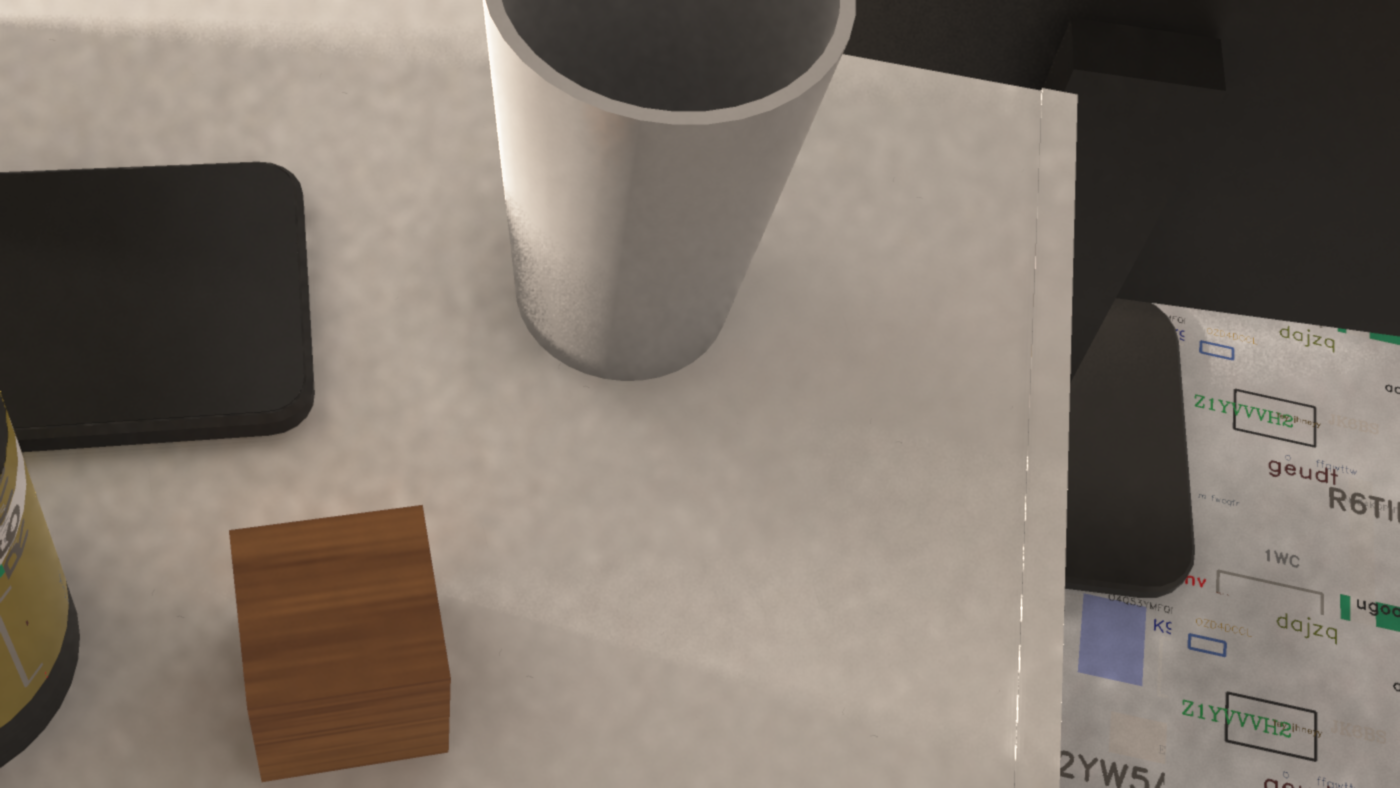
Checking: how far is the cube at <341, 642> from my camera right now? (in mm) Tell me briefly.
Roughly 343 millimetres from the viewpoint.
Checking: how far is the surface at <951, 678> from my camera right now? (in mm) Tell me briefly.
Roughly 395 millimetres from the viewpoint.
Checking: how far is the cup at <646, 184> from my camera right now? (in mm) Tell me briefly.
Roughly 352 millimetres from the viewpoint.
